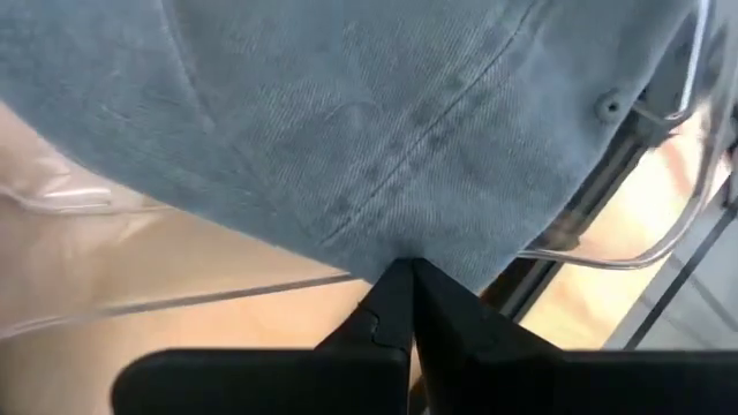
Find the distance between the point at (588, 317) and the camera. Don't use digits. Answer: Two hundred fifty-nine millimetres
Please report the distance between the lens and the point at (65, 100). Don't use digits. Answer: One hundred nine millimetres
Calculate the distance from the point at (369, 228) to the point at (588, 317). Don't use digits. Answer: Two hundred eighteen millimetres
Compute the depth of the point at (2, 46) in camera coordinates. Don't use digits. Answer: One hundred two millimetres
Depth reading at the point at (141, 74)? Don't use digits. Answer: One hundred eleven millimetres
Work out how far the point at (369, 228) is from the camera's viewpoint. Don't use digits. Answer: One hundred twenty-one millimetres
